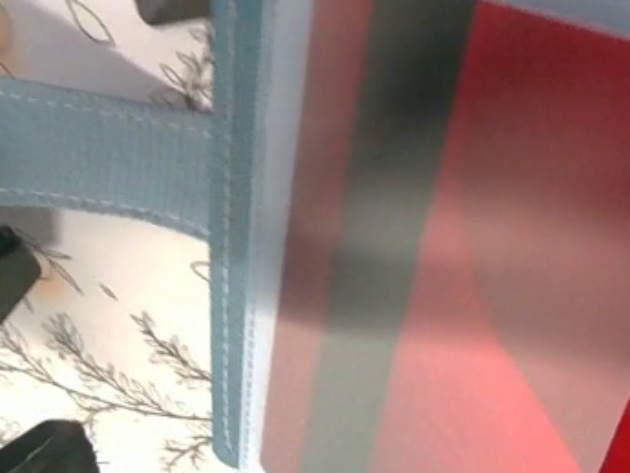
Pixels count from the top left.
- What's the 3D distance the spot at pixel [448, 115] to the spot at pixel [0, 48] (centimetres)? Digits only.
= 8.7
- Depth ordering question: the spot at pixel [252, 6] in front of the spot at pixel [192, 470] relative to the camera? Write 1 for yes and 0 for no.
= 1
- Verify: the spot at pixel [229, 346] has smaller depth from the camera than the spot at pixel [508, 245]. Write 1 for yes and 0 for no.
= 0
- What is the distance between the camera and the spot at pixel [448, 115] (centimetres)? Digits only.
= 8.4
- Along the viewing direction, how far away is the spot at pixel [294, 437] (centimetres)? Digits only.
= 12.3
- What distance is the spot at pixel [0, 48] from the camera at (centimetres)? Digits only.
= 13.5
